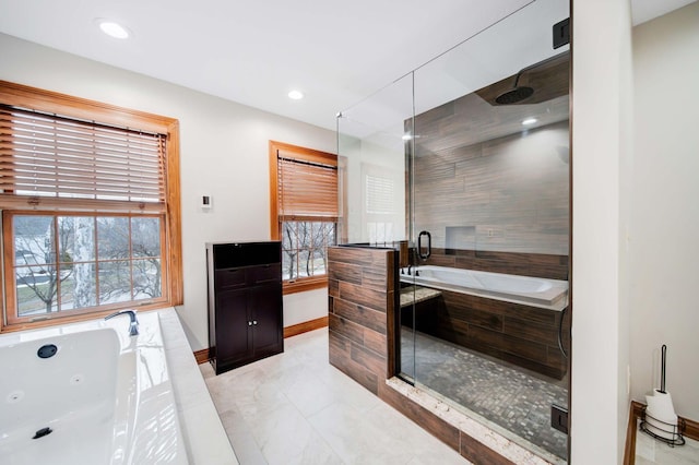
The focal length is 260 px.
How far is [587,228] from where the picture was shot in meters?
1.09

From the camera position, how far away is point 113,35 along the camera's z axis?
1.75 metres

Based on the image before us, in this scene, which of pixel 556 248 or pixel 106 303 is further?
pixel 106 303

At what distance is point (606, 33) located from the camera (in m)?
1.05

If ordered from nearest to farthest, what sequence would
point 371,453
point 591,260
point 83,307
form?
1. point 591,260
2. point 371,453
3. point 83,307

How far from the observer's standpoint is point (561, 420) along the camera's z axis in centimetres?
131

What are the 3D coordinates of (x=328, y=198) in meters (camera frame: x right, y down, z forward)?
(-0.28, -0.46, 3.44)

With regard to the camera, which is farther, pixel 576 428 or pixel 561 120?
pixel 561 120

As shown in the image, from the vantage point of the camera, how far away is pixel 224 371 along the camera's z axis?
7.57ft

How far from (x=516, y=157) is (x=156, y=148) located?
3137mm

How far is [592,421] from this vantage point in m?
1.08

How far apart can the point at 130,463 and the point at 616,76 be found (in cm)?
220

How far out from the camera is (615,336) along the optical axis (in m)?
1.04

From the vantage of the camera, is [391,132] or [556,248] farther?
[391,132]

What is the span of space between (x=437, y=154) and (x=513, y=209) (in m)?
0.96

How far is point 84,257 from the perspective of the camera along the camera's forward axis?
2.06 meters

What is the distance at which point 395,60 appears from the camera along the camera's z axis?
2100mm

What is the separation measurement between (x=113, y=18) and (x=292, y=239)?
2.26 metres

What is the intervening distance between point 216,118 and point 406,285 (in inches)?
96.0

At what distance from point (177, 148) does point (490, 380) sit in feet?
10.8

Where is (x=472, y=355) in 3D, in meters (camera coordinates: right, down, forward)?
(1.11, 1.11, 2.33)

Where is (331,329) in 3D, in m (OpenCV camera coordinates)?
(-0.17, 0.91, 2.42)

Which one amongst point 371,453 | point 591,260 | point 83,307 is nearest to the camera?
point 591,260
